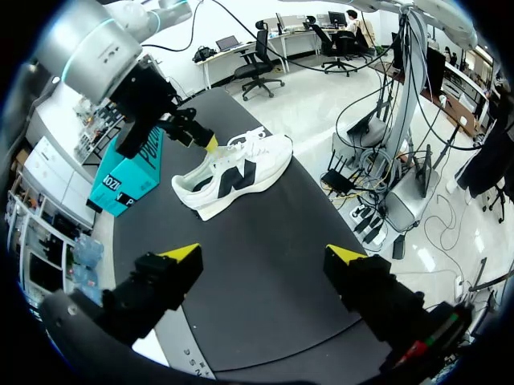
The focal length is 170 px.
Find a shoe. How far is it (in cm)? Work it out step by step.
Position in the image: (245, 168)
Edge pixels: (221, 146), (249, 193)
Apparent size = √((249 - 221)² + (193 - 146)²) = 55 px
Actual size ≈ 12.1 cm
Distance from the camera = focal length · actual size / apparent size = 170 · 12.1 / 55 = 37.4 cm
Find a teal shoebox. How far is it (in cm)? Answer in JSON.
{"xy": [124, 180], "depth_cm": 42.3}
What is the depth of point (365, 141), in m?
0.907
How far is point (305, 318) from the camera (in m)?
0.226
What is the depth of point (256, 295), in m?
0.271
